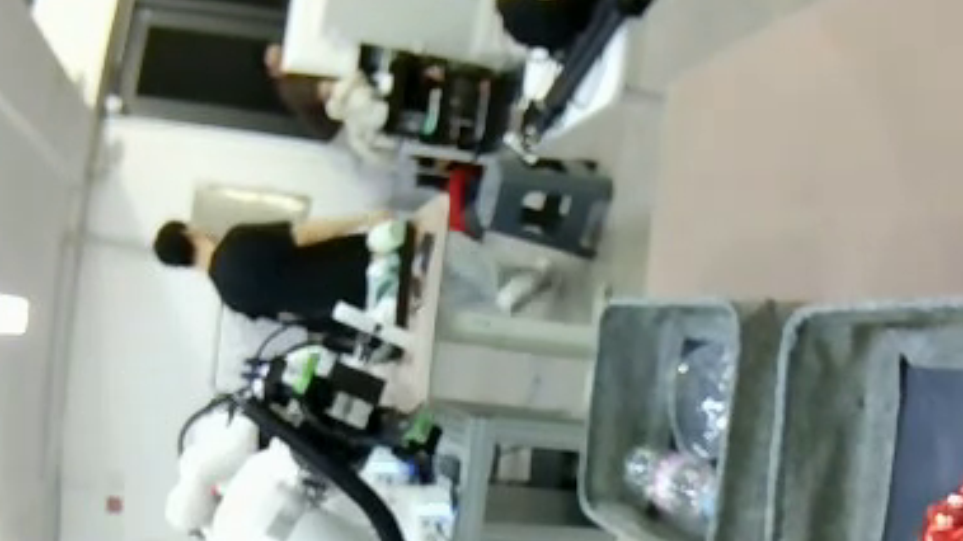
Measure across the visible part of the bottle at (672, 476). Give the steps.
Physical size ≈ 6.0 cm
Edges: (661, 512), (681, 452)
Apparent size = √((681 - 661)² + (512 - 452)²) = 63 px
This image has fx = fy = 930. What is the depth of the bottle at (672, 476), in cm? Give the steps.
Distance from the camera = focal length × physical size / apparent size = 930 × 6.0 / 63 = 88.6 cm
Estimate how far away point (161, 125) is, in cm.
528.9
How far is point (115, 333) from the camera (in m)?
5.289
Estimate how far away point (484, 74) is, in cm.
468.5
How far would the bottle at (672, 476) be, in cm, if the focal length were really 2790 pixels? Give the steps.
Distance from the camera = focal length × physical size / apparent size = 2790 × 6.0 / 63 = 265.7 cm
